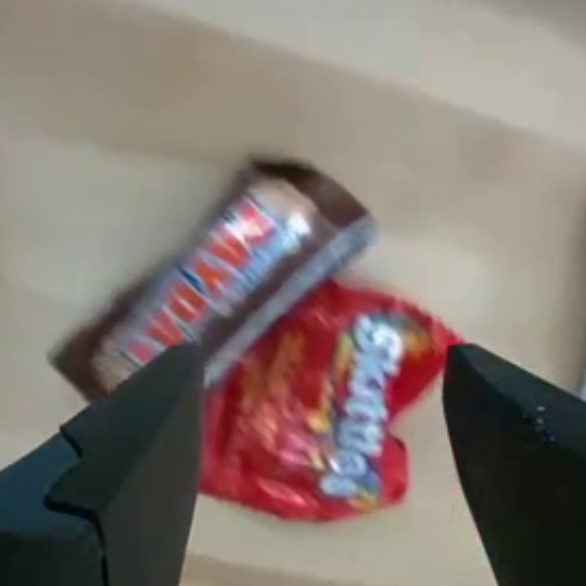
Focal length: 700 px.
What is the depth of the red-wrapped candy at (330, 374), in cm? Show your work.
True span ~ 7.7 cm
Edges: (282, 516), (360, 288)
Apparent span = sqrt((360 - 282)**2 + (516 - 288)**2) = 241 px
Distance from the camera = focal length * true span / apparent span = 700 * 7.7 / 241 = 22.4 cm
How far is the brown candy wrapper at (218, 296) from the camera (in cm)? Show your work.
True span ~ 3.1 cm
Edges: (178, 255), (257, 336)
Apparent span = sqrt((257 - 178)**2 + (336 - 255)**2) = 113 px
Distance from the camera = focal length * true span / apparent span = 700 * 3.1 / 113 = 19.2 cm
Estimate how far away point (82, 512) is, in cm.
6.0
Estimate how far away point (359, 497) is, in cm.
21.6
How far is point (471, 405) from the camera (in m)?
0.09
